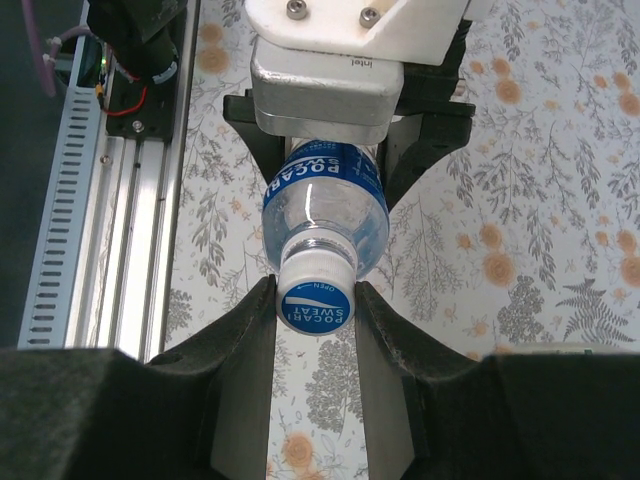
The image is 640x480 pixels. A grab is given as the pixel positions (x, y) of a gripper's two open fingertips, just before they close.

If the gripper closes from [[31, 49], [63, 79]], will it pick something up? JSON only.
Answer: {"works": false, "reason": "finger_hits_object"}

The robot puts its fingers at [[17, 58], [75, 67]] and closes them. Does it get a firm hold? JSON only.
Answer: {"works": true}

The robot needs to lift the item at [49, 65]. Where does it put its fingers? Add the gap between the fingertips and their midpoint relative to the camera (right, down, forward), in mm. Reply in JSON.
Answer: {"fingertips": [[27, 56], [64, 61]], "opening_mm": 38, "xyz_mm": [-317, -206, 447]}

